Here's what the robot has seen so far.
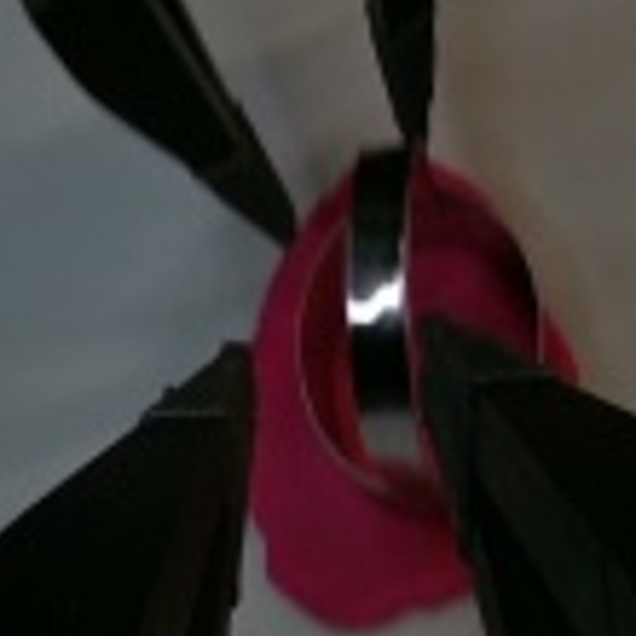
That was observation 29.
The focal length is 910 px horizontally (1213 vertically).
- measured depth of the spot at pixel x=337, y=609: 22.3 cm
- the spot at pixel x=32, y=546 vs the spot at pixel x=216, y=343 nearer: The spot at pixel x=32, y=546
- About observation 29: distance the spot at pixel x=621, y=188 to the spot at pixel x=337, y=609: 11.2 cm
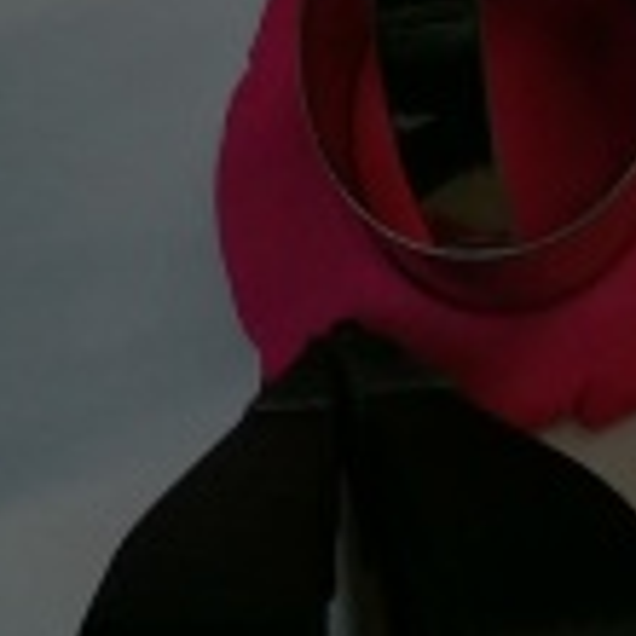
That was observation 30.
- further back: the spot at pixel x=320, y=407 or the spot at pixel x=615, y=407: The spot at pixel x=615, y=407
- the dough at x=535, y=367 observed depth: 14.1 cm
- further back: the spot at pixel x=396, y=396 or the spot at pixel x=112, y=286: The spot at pixel x=112, y=286
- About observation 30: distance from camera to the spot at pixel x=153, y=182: 18.7 cm
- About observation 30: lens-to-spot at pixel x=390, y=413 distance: 11.0 cm
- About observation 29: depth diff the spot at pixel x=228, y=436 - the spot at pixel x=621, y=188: -12.3 cm
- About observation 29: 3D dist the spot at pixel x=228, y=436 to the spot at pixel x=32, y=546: 3.7 cm
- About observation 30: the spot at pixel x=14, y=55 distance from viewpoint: 20.5 cm
